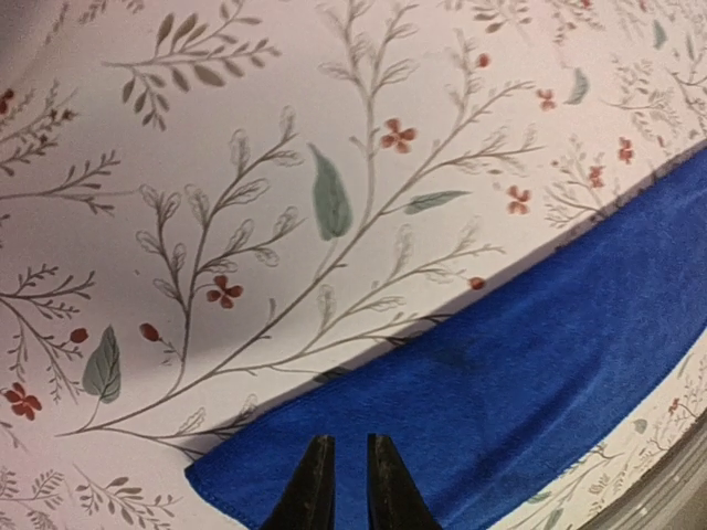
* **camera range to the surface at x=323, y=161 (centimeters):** 13.3
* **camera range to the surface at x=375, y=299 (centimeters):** 14.3
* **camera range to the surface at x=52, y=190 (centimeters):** 10.9
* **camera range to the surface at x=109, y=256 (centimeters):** 11.8
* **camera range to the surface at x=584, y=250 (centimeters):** 16.3
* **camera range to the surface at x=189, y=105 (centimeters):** 11.9
